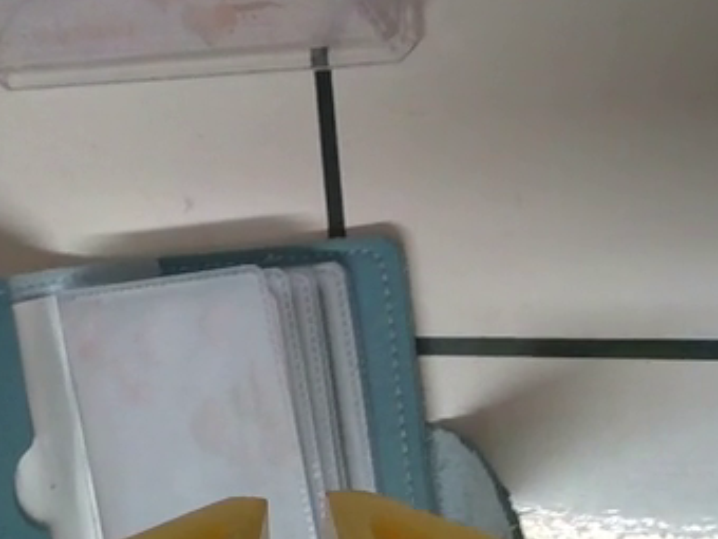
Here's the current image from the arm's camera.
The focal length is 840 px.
Input: Give the depth of the point at <309, 208> relative to the camera. In millimetres, please. Answer in a sentence.
Output: Seen from the camera, the point at <309, 208> lies at a depth of 179 mm.
Input: distance from camera to the point at <148, 11> in millimetres? Answer in a sentence.
Output: The point at <148, 11> is at a depth of 174 mm.
Input: How far off is the credit cards located at <195, 392> from whoever took this picture in millimetres? Answer in a sentence.
Output: The range from the camera to the credit cards located at <195, 392> is 184 mm.
Input: Can you tell if the point at <640, 434> is more than 300 mm away from the camera? (yes/no)
Output: no
